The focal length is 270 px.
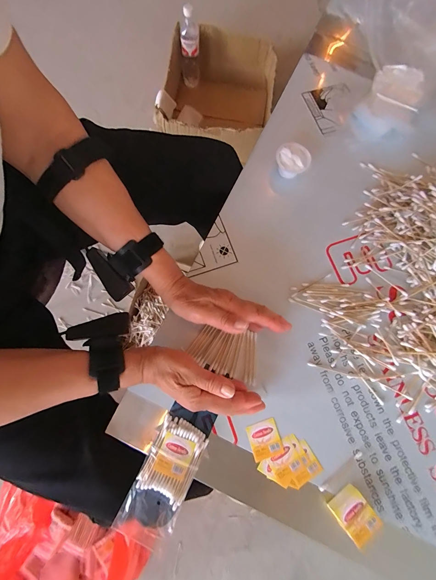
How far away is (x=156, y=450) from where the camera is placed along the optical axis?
1.097ft

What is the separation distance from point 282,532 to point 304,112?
99.7 cm

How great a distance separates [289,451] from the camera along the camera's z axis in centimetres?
35.0

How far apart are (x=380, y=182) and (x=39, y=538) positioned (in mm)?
874

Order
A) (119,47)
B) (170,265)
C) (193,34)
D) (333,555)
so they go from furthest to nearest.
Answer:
(119,47) > (193,34) > (333,555) > (170,265)

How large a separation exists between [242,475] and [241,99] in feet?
3.88

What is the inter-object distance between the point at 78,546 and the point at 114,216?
70.8 cm

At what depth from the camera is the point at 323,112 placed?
0.48 meters

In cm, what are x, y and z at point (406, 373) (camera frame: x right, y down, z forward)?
(26.4, 11.7, 37.6)

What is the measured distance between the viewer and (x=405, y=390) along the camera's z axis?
37.5 centimetres

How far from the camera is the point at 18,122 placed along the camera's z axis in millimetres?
226

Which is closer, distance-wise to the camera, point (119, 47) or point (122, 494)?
point (122, 494)

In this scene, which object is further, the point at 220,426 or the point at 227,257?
the point at 227,257

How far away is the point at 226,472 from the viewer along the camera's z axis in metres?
0.34

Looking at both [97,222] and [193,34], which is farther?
[193,34]

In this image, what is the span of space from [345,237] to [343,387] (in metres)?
0.23

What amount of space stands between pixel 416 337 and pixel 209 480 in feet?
1.11

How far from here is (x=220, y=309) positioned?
313mm

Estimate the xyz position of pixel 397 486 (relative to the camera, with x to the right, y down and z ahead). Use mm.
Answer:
(232, 255, 348)

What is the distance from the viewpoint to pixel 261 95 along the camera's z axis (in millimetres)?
994

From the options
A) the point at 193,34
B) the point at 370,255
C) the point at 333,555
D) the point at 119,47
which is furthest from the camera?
the point at 119,47

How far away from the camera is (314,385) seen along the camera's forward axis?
0.37 m

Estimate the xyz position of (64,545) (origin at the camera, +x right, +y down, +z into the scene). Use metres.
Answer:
(-0.326, 0.546, 0.573)
